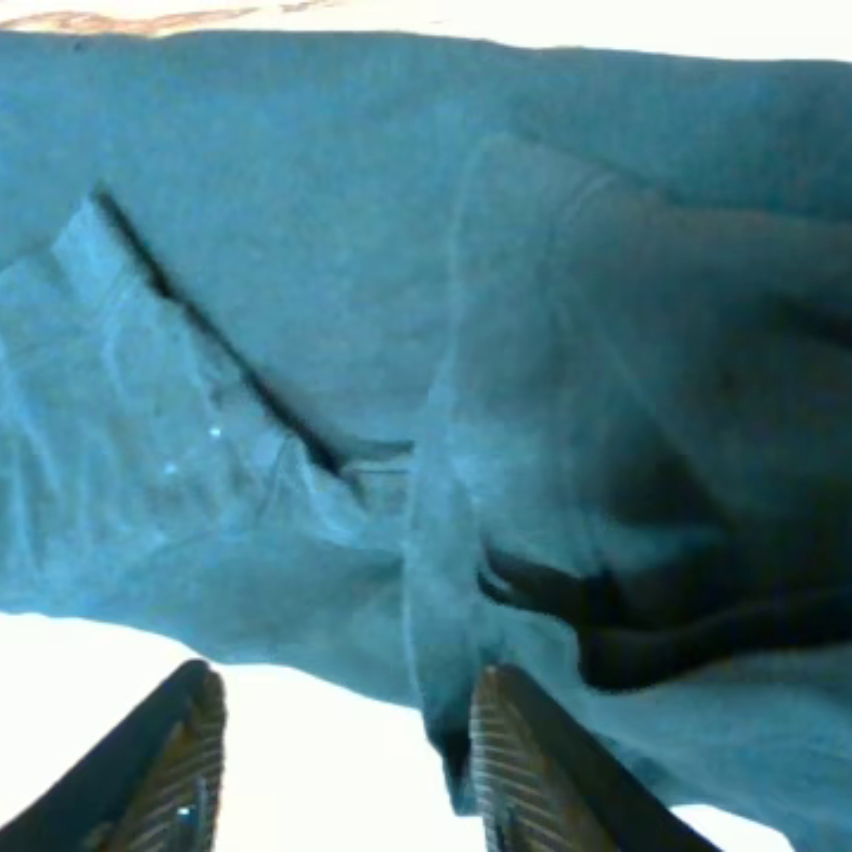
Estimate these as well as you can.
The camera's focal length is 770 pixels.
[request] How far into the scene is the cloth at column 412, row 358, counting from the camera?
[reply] 15.2 cm
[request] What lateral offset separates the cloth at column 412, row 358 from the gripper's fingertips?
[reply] Right 1.3 cm
